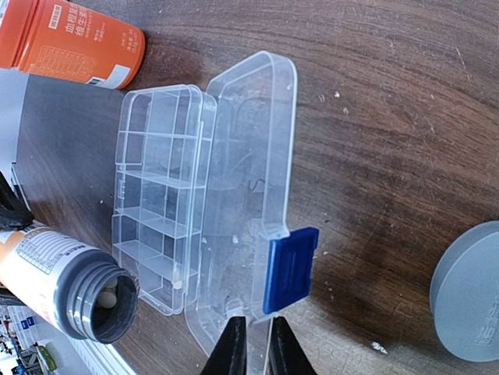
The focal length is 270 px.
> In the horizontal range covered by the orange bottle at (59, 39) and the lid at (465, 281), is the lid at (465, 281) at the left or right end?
right
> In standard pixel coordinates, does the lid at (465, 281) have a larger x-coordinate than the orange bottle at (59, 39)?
yes
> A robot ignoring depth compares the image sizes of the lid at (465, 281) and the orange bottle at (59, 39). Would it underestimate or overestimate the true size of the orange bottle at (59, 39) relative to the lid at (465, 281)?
underestimate
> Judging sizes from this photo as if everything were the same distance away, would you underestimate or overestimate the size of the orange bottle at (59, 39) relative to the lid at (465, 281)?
underestimate
